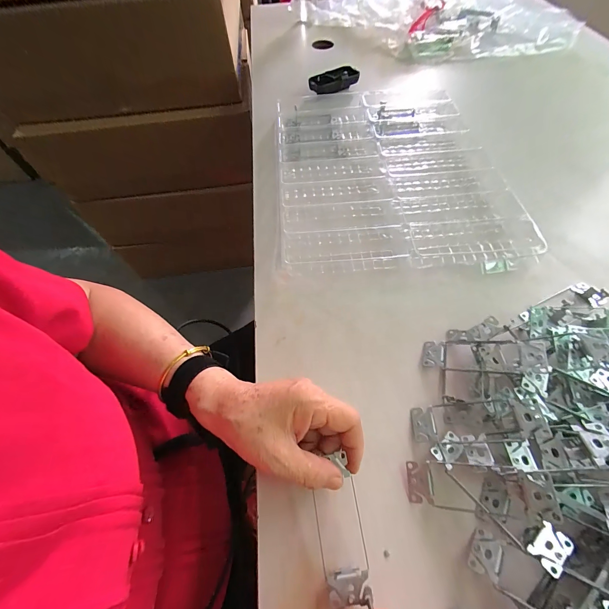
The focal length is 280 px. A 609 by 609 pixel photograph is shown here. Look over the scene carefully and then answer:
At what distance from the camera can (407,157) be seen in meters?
0.482

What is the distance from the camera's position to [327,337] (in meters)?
0.340

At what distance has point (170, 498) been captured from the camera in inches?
11.40

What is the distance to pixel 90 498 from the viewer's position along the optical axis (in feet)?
0.583

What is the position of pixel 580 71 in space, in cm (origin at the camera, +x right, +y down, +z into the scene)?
(66.7, -56.2, 68.8)

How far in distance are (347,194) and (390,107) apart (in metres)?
0.230

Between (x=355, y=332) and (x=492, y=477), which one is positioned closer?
(x=492, y=477)

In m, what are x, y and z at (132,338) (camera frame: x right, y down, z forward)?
(-0.176, 0.035, 0.291)

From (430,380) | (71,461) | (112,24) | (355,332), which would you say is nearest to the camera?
(71,461)

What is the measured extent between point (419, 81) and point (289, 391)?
822 millimetres

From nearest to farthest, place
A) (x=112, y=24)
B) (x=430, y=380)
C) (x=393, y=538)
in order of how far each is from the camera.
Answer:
1. (x=393, y=538)
2. (x=430, y=380)
3. (x=112, y=24)

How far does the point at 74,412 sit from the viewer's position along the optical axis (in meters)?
0.194

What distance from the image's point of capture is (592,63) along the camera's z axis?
0.672 m

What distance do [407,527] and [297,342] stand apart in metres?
0.201

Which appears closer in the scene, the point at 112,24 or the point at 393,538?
the point at 393,538

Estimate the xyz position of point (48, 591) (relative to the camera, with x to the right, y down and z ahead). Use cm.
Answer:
(-13.5, 15.1, 15.0)

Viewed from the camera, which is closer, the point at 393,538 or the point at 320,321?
the point at 393,538

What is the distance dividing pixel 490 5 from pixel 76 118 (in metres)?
1.152

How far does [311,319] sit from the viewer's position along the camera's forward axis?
35.3cm

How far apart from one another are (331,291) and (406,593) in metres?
0.288

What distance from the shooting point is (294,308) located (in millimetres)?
361

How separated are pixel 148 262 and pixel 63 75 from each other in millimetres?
630

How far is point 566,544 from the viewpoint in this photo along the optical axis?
0.217m
